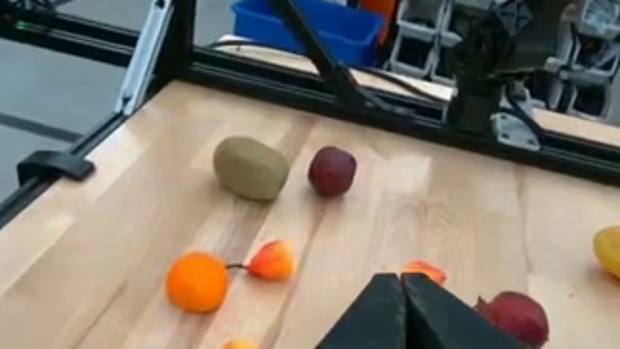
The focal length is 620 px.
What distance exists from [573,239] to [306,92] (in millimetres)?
344

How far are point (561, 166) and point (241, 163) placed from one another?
1.253ft

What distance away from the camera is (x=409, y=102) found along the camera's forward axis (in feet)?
2.519

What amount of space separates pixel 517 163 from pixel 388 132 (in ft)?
0.509

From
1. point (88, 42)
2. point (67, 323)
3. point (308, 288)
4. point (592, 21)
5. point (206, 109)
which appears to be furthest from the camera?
point (592, 21)

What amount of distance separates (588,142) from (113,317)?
59.1 centimetres

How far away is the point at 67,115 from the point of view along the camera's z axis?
2.326m

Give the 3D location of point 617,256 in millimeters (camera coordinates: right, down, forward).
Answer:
(270, 72, 528)

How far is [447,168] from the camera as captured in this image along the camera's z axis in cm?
67.6

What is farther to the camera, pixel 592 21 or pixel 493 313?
pixel 592 21

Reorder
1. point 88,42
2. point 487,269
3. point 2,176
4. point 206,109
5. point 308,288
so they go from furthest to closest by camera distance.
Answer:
point 2,176 > point 88,42 > point 206,109 > point 487,269 > point 308,288

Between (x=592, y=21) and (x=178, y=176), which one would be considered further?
(x=592, y=21)

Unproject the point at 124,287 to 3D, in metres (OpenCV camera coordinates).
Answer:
(-0.133, 0.082, 0.451)

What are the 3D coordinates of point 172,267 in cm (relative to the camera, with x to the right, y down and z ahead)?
(-9.7, 6.7, 44.3)

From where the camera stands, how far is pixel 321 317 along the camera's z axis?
1.485ft

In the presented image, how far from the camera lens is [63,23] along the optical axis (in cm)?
79.9

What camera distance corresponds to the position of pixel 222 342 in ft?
1.377

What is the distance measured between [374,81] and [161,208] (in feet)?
1.322

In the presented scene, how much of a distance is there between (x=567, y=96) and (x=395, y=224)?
1.919 m

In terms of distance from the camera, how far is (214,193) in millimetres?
567

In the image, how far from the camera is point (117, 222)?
51.2 centimetres

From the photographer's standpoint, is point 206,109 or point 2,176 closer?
point 206,109

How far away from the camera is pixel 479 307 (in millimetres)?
452
